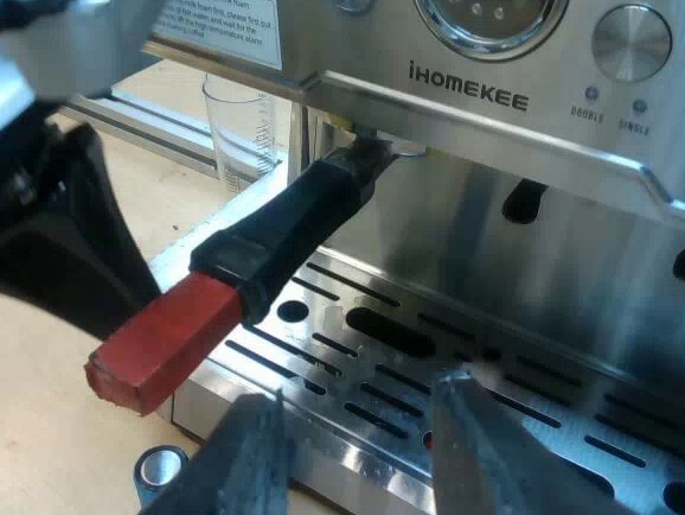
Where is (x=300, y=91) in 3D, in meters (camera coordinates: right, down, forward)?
(-0.015, -0.059, 0.260)

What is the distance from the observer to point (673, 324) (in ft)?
1.163

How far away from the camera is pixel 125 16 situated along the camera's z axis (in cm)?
20.1

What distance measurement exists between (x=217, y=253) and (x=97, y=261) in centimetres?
4.1

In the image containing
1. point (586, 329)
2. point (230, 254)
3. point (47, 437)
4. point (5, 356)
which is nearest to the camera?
point (230, 254)

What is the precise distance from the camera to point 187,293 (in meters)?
0.232

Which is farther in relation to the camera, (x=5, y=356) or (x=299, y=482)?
(x=5, y=356)

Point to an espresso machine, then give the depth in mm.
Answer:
[467, 102], 224 mm

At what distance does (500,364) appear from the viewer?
39.3 cm

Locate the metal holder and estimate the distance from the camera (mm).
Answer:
(371, 152), 289 mm

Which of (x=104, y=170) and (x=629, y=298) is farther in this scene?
(x=629, y=298)

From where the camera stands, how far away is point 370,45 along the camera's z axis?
0.764 ft

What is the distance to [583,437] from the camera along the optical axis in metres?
0.358

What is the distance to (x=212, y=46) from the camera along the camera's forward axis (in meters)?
0.271

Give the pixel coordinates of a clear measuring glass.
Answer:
[243, 128]

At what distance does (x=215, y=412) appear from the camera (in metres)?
0.389

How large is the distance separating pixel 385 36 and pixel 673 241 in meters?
0.182

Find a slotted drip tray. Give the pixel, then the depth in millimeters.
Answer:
(378,364), 393 millimeters

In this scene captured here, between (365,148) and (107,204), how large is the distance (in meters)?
0.101

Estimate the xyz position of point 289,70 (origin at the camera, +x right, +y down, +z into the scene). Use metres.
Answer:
(-0.019, -0.066, 0.258)

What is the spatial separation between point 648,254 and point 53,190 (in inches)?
10.26
